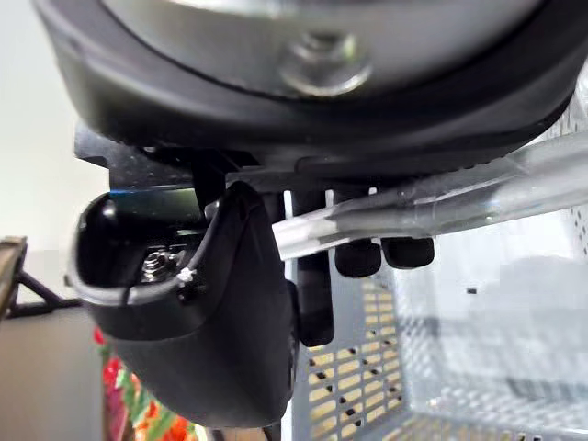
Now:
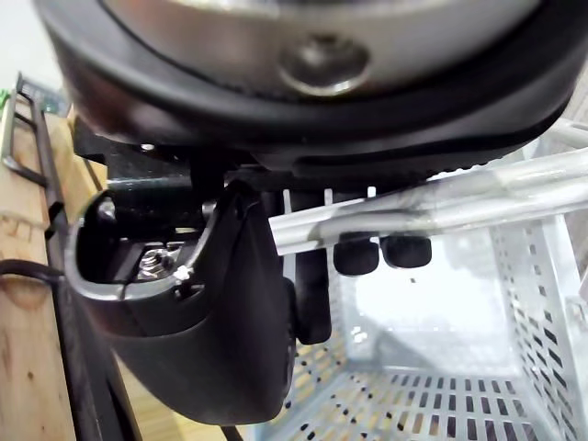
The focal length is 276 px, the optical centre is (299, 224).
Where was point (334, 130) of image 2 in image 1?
on the gripper
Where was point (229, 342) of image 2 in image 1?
on the gripper
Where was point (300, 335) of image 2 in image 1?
on the gripper
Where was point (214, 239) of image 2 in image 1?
on the gripper
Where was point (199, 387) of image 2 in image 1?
on the gripper
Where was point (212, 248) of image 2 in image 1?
on the gripper
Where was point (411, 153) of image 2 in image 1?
on the gripper
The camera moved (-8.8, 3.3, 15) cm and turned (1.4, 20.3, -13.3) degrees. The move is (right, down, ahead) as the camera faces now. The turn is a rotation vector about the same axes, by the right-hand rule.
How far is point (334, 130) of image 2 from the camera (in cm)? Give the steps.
Match in image 1: it moves with the camera, so can't triangulate
Depth by eye ≈ 5.0 cm
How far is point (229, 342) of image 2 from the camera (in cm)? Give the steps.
Match in image 1: it moves with the camera, so can't triangulate
Depth by eye ≈ 5.8 cm
